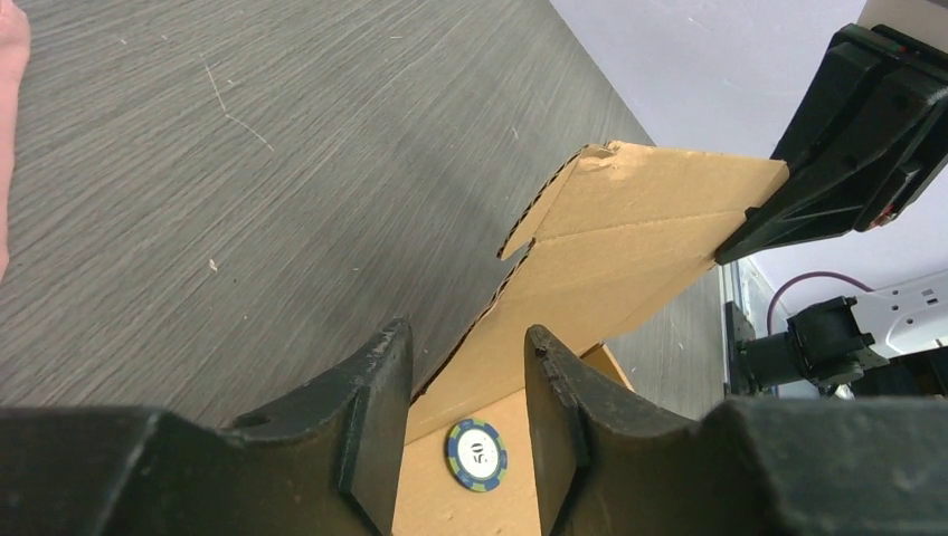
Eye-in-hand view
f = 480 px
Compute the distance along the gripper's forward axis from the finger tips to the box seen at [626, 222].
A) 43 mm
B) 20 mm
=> A
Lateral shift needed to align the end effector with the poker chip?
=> 4 mm to the right
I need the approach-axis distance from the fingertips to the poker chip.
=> 17 mm
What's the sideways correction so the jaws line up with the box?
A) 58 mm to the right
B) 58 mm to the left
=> A
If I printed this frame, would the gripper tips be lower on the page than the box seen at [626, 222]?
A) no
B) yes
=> B
